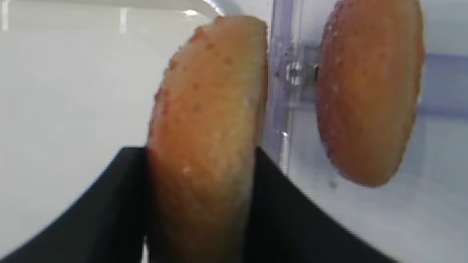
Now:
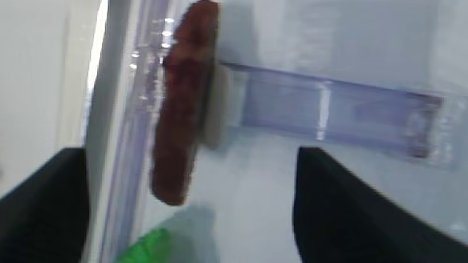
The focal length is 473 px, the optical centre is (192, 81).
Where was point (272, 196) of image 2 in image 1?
out of view
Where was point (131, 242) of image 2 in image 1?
out of view
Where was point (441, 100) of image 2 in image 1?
out of view
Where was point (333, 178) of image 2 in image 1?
on the gripper
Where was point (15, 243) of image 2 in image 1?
on the gripper
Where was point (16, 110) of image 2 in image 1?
out of view
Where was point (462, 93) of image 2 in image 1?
out of view
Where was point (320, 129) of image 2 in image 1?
out of view
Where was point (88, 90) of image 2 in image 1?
out of view
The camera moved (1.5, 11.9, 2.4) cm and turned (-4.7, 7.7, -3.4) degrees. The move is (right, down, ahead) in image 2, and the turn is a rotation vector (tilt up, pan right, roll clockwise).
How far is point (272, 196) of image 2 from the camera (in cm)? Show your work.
Same point in image 1: out of view, so can't triangulate
Depth by eye ≈ 27.0 cm
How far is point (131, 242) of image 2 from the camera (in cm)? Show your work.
Same point in image 1: out of view, so can't triangulate
Depth by eye ≈ 27.9 cm
